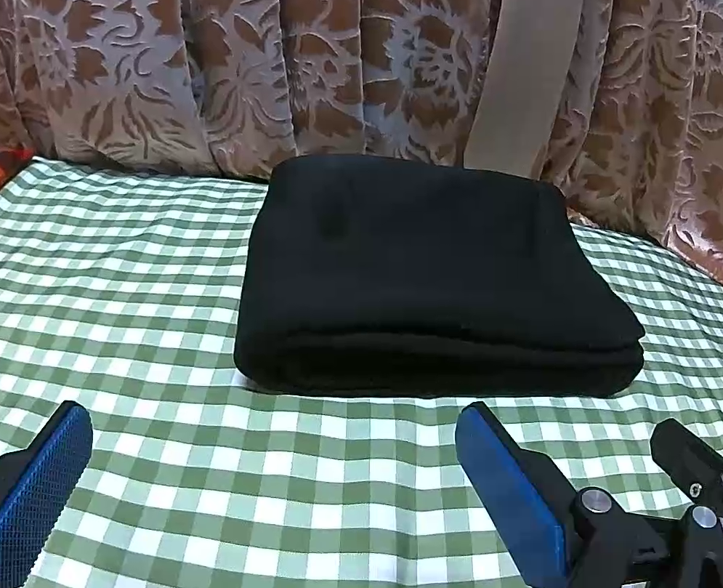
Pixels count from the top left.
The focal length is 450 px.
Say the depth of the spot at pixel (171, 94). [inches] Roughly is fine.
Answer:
17 inches
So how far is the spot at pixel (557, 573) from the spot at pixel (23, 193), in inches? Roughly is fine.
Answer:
23 inches
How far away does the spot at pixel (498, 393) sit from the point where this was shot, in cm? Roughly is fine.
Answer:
29 centimeters
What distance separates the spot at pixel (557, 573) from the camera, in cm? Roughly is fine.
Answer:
6 centimeters
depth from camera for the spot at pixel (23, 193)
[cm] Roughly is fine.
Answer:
42 centimeters
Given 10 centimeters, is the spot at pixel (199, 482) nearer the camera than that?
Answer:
no
